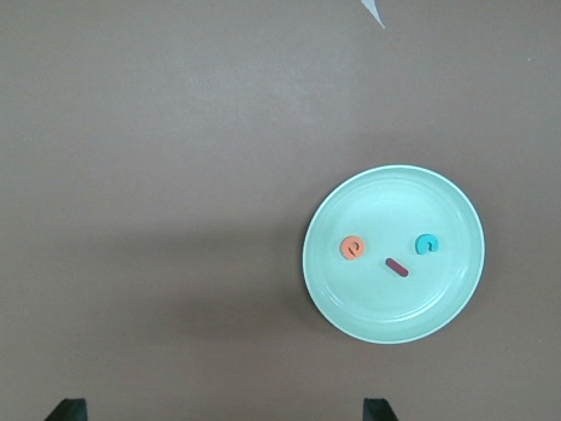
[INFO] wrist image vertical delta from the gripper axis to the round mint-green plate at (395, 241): Up 0.020 metres
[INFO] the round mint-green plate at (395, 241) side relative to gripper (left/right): Right
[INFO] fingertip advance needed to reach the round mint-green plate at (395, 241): 0.357 metres
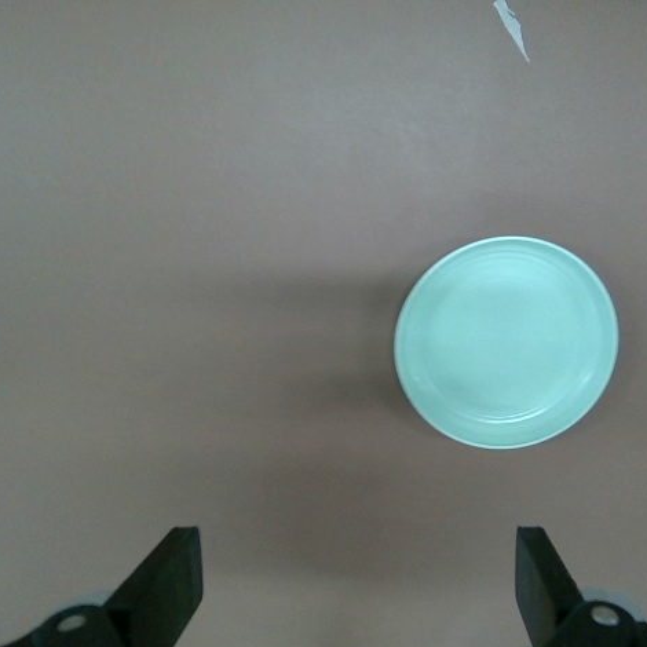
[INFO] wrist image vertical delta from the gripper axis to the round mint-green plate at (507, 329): Up 0.040 metres
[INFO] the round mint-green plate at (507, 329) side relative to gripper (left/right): Right
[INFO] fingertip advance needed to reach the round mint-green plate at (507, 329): 0.330 metres
